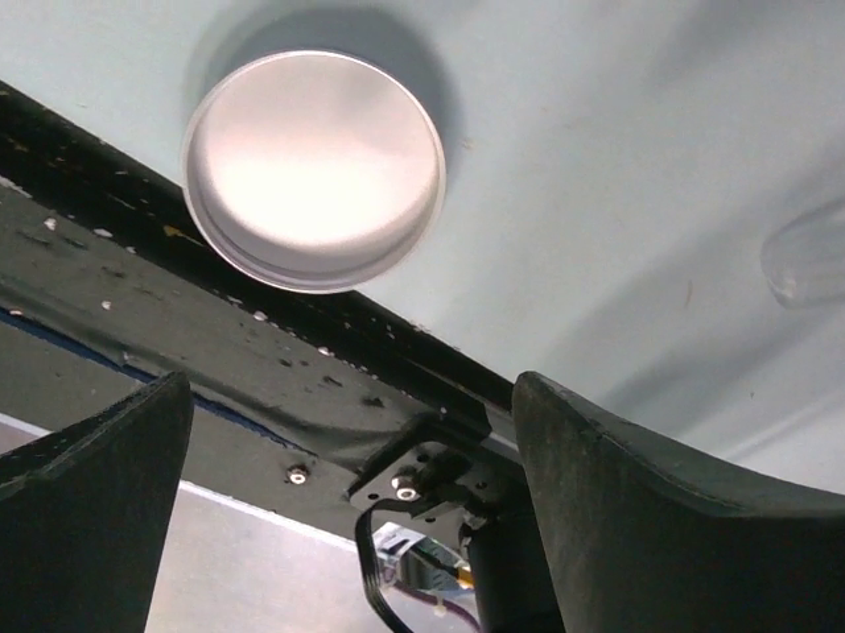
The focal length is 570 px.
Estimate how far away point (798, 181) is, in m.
0.201
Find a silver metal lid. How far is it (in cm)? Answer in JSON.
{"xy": [312, 152], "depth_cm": 19.0}
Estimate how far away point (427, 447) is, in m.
0.279
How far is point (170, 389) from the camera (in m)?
0.133
